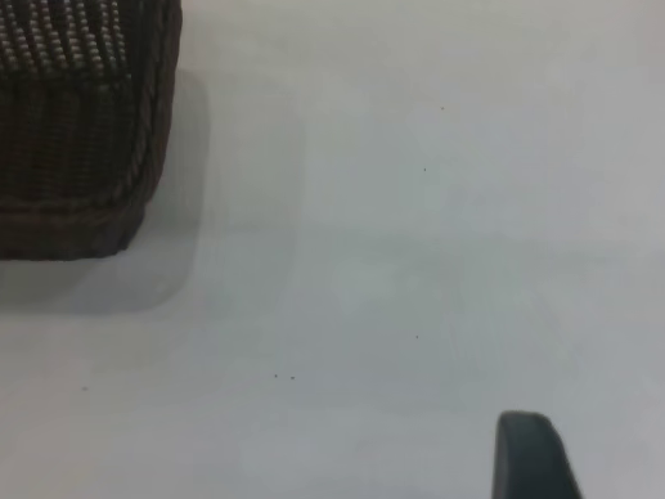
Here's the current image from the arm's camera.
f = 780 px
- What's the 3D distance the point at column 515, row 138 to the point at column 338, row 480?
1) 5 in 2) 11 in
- 2
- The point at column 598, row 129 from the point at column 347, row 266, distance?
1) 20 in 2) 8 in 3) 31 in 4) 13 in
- 2
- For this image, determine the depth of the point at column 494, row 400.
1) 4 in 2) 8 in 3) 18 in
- 3
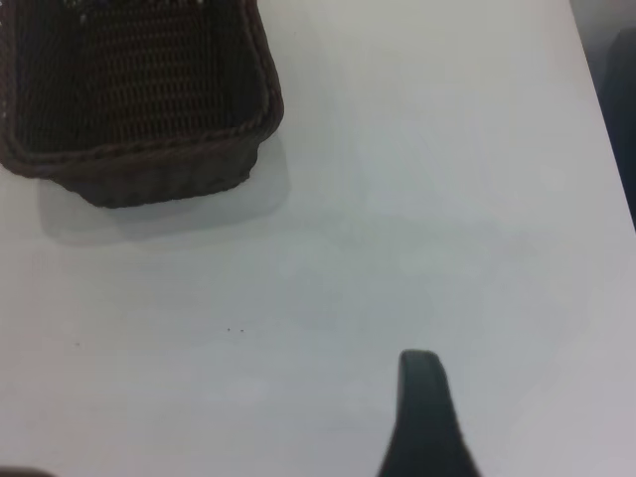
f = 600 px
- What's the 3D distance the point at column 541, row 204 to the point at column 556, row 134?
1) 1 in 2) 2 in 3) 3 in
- 3
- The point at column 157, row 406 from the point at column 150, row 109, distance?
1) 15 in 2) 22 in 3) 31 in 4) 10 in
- 4
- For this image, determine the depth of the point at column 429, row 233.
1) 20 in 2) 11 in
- 1
